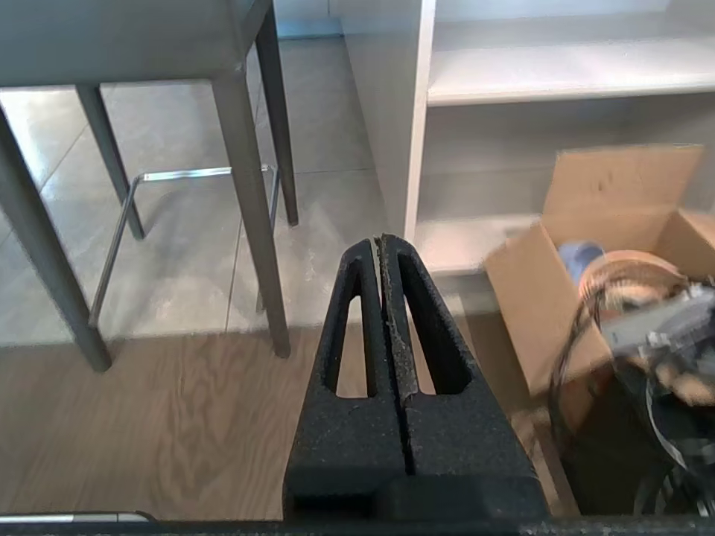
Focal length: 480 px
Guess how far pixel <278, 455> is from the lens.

Close to 789 millimeters.

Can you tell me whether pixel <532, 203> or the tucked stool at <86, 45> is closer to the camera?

The tucked stool at <86, 45> is closer.

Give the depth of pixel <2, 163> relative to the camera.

It's roughly 636 millimeters from the lens.

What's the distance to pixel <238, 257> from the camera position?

Close to 1159 millimeters.

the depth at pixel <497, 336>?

Its depth is about 971 millimeters.

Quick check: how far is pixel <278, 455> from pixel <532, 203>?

~760 millimeters

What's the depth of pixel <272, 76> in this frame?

979 millimeters, roughly.

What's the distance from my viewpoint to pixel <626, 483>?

Somewhere near 589 millimeters.

